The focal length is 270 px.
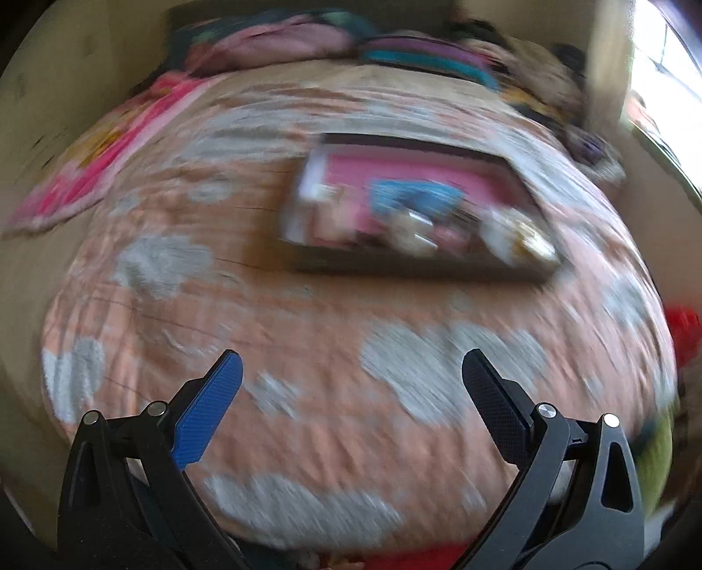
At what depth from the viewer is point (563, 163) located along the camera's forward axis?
468mm

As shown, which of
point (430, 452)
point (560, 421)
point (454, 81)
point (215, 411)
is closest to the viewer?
point (560, 421)

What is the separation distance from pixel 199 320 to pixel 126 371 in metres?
0.10

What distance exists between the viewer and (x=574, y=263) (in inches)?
10.67

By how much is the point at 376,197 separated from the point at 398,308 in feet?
0.48

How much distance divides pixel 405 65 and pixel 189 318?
1197 millimetres

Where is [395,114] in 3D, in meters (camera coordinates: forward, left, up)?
(0.494, -0.096, 0.352)

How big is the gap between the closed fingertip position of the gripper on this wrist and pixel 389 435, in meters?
0.10

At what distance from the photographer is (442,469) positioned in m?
0.16

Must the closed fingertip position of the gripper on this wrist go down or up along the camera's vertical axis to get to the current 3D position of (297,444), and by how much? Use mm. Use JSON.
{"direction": "down", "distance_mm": 85}

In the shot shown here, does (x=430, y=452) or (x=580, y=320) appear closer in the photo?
(x=430, y=452)

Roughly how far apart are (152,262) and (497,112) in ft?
2.81

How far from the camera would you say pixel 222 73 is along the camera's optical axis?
85.0 cm

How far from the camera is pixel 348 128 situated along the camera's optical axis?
0.43m

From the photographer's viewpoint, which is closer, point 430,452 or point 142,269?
point 430,452

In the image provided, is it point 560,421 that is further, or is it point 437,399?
point 437,399

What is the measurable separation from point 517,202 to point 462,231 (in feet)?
0.52

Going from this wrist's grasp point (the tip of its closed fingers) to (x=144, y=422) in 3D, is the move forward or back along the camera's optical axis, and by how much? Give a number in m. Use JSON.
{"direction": "back", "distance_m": 0.076}

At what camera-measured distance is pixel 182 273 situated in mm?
237

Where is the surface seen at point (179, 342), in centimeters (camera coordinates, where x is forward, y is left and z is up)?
(19.9, 15.0, -5.5)

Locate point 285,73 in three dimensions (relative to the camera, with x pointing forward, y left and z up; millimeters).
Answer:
(768, 240, 761)

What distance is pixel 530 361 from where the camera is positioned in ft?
0.67

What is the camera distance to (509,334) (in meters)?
0.22

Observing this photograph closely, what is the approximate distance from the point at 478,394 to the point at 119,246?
405 mm

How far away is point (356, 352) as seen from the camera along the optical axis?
0.680ft

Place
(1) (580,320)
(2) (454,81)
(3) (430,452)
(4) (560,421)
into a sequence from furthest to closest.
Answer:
(2) (454,81) → (1) (580,320) → (3) (430,452) → (4) (560,421)

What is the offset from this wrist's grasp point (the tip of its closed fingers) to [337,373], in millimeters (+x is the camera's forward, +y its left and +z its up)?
(67, 9, -37)
